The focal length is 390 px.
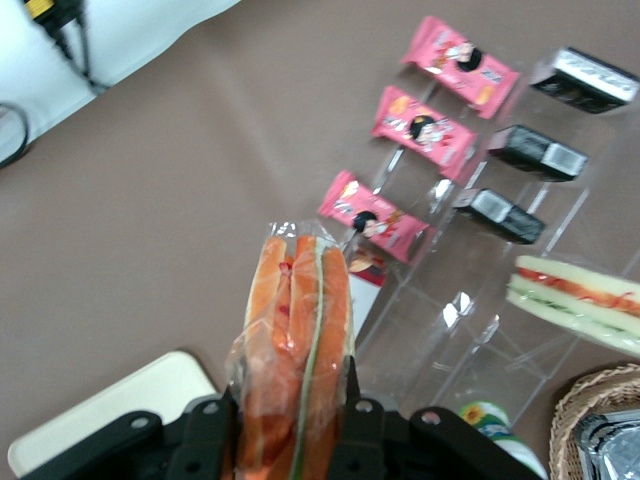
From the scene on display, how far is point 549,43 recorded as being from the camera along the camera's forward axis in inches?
18.49

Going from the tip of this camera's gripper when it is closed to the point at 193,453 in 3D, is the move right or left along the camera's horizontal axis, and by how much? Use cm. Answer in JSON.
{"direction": "left", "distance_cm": 1.8}

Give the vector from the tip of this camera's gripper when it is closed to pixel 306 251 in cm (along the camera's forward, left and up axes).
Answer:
(3.6, -0.1, 4.8)

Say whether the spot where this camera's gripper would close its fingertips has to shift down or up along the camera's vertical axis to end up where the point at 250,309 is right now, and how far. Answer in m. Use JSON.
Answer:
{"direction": "up", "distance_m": 0.024}

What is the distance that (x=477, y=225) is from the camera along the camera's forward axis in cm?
50.5

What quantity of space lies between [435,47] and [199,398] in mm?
432

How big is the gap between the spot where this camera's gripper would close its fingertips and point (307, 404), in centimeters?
3.1

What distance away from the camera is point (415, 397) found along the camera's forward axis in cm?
54.4

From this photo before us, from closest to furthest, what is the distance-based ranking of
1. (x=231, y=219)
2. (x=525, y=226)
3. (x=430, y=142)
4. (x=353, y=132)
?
(x=525, y=226), (x=430, y=142), (x=353, y=132), (x=231, y=219)

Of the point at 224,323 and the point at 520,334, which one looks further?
the point at 224,323

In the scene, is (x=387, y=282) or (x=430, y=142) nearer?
(x=430, y=142)

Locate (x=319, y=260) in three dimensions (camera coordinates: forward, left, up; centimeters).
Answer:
(18.4, 0.2, -1.0)

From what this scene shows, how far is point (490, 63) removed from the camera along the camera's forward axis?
0.419m

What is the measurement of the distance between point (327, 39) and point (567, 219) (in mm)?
388

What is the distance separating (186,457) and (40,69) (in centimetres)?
66.5

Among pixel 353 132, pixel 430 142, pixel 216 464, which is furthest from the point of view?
pixel 353 132

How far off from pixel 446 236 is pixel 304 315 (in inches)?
15.69

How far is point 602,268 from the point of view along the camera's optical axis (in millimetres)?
498

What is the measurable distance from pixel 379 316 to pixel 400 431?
43.9 centimetres

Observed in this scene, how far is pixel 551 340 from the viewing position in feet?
1.694

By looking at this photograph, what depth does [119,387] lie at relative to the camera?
1.958 feet

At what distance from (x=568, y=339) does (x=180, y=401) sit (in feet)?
1.855

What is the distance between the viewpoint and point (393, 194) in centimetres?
51.4

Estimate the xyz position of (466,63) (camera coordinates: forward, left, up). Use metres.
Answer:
(0.420, -0.156, 0.195)

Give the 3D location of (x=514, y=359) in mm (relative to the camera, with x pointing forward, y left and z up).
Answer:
(524, -260, -163)

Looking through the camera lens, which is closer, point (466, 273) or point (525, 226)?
point (525, 226)

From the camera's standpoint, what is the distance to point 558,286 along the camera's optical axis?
0.329 meters
